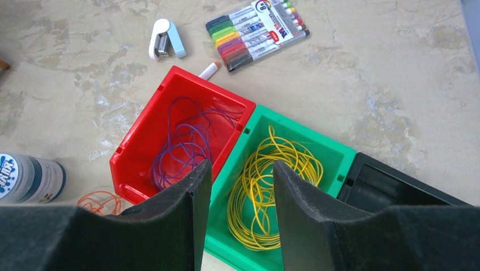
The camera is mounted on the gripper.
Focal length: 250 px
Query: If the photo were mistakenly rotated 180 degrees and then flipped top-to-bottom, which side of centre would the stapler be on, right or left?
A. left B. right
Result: B.
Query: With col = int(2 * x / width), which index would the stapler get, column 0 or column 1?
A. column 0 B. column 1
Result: A.
